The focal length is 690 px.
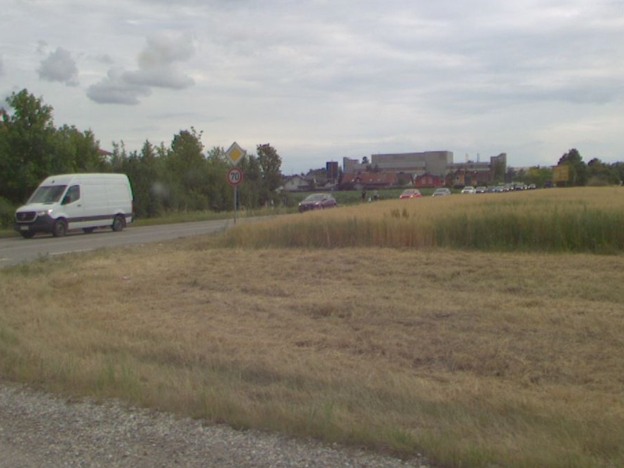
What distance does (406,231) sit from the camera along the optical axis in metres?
17.8

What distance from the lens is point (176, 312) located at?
9233mm

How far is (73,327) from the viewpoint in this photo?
8.08m

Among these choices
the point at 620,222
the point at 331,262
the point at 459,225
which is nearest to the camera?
the point at 331,262

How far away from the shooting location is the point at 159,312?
9311 millimetres

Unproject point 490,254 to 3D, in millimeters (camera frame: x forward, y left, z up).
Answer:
(15963, -4103, -439)

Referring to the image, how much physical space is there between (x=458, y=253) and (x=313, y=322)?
8061 mm

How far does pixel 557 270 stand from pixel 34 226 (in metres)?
22.6

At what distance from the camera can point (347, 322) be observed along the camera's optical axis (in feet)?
28.2

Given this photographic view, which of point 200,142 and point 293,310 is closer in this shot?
point 293,310

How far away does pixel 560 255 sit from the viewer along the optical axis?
611 inches

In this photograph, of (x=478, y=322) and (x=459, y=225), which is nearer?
(x=478, y=322)

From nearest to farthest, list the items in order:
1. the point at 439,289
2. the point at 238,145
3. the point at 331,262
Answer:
1. the point at 439,289
2. the point at 331,262
3. the point at 238,145

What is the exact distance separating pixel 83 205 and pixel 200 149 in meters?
29.3

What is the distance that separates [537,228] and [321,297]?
892 cm

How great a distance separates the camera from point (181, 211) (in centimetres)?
4638

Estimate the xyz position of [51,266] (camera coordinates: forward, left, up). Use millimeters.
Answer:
(14453, 5369, -643)

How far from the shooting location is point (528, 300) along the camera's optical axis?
10202mm

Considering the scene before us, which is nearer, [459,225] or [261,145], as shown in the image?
[459,225]

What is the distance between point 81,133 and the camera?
4913 centimetres

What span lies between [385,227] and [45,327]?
11348 millimetres

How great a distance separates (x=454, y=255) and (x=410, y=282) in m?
4.25

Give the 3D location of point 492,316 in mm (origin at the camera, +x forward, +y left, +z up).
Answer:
(8643, -2245, -980)
